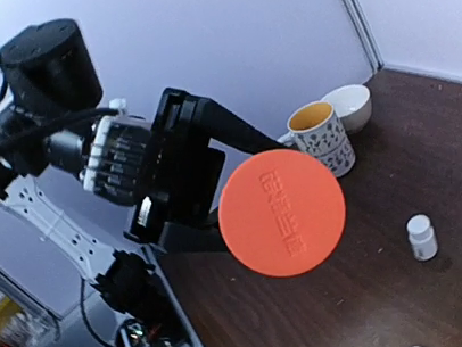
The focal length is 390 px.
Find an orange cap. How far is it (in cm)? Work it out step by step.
Location: (281, 213)
Edge pixels: (219, 212), (345, 212)
Size in the image = 345 - 219 = 126 px
True size ~ 5.0 cm
Distance = focal length * true size / size in the image = 390 * 5.0 / 126 = 15.5 cm
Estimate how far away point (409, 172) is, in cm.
59.5
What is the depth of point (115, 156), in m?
0.159
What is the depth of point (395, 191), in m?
0.582
